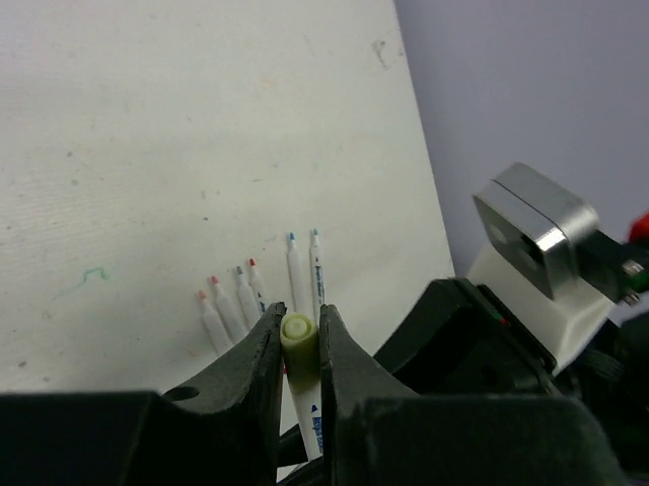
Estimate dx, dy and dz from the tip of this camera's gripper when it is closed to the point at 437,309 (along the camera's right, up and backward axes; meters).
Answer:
(0.056, -0.004, -0.028)

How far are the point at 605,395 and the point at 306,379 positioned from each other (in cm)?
16.1

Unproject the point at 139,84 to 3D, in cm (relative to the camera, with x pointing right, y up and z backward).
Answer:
(-14.9, 12.6, -30.5)

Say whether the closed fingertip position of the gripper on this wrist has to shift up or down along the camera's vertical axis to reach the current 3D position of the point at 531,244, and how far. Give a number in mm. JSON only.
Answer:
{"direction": "up", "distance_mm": 25}

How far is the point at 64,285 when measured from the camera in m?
0.250

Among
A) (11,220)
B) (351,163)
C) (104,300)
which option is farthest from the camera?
(351,163)

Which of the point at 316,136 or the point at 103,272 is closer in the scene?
the point at 103,272

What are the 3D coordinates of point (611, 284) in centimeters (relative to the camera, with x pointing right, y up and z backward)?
(9.5, -1.3, -13.3)

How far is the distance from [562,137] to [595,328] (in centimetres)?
54.1

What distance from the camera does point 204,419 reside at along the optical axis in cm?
4.3

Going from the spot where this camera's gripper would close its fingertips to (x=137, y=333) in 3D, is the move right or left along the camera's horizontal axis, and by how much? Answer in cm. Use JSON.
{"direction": "left", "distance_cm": 13.0}

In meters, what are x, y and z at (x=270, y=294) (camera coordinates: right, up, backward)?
(-0.058, -0.046, -0.377)

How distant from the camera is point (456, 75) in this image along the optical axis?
66.7cm

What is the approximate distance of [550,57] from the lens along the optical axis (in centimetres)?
58.2

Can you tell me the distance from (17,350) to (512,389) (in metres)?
0.263

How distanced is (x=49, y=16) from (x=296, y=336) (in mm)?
290

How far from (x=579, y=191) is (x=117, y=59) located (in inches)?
24.64

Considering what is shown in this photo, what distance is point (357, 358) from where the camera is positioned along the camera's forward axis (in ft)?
0.305

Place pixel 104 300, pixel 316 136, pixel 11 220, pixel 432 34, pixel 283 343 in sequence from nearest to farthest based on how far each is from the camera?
pixel 283 343, pixel 11 220, pixel 104 300, pixel 316 136, pixel 432 34

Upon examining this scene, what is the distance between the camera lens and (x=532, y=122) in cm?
61.6

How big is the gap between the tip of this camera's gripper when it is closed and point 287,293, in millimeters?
249

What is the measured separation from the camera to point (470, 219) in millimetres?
712

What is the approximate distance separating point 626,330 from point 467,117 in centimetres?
55.7

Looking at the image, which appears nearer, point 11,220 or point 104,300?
point 11,220

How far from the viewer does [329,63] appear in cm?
49.7

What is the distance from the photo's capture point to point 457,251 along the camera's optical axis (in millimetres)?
739
